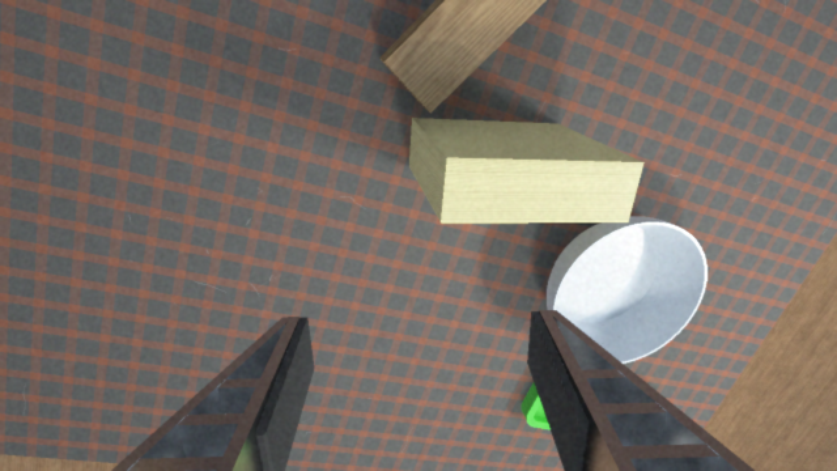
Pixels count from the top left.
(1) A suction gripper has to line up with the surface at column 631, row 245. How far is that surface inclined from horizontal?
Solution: 0°
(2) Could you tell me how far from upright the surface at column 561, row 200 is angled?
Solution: 90°
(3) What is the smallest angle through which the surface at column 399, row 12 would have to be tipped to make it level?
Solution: 0°
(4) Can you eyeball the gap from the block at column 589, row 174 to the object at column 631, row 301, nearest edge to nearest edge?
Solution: 1.8 in
